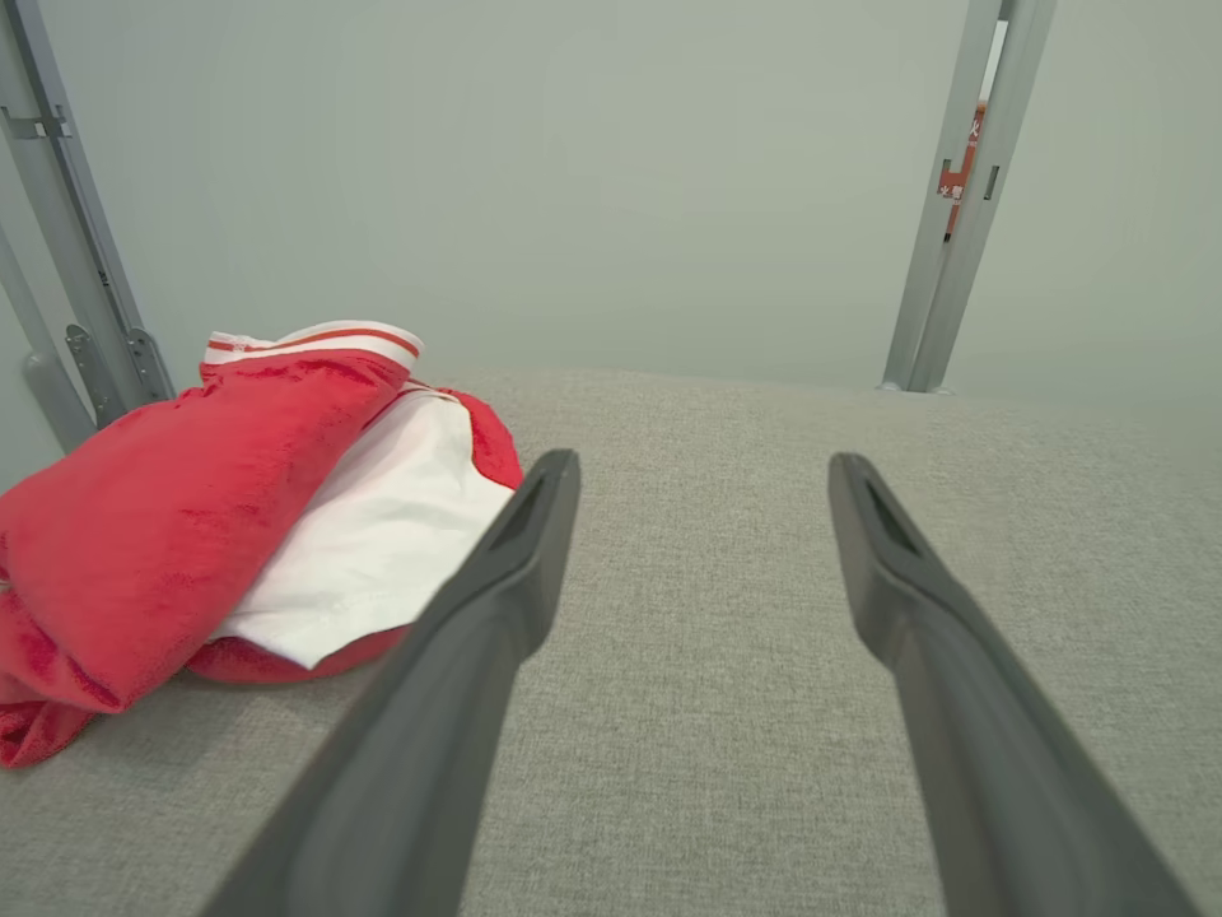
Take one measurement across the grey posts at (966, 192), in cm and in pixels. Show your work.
True span ≈ 8.0 cm
Endpoints: (927, 183), (998, 200)
Apparent span = √((998 - 927)² + (200 - 183)²) = 73 px
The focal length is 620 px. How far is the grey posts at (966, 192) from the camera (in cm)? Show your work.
Distance = focal length · true span / apparent span = 620 · 8.0 / 73 = 67.9 cm
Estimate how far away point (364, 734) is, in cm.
6.0
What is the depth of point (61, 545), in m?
0.197
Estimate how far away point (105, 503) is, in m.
0.207
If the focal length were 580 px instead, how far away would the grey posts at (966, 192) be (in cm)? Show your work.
Distance = focal length · true span / apparent span = 580 · 8.0 / 73 = 63.6 cm
